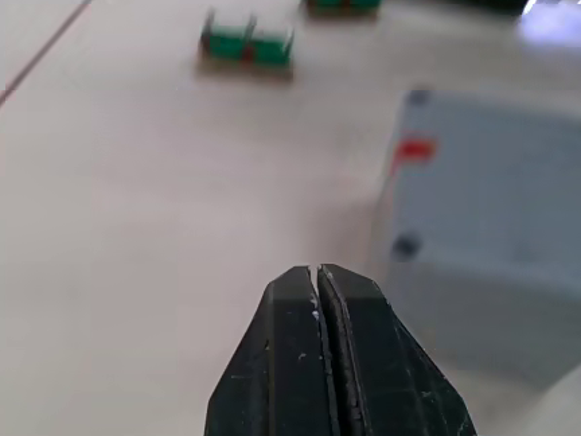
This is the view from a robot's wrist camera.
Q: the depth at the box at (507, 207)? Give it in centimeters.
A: around 16.6 centimeters
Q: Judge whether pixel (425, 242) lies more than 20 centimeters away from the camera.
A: no
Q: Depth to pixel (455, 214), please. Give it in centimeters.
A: around 16.3 centimeters
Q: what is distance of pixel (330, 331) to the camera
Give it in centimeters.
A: around 7.5 centimeters
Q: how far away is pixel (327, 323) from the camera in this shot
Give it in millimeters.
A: around 77 millimeters
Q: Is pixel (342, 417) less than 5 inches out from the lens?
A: yes
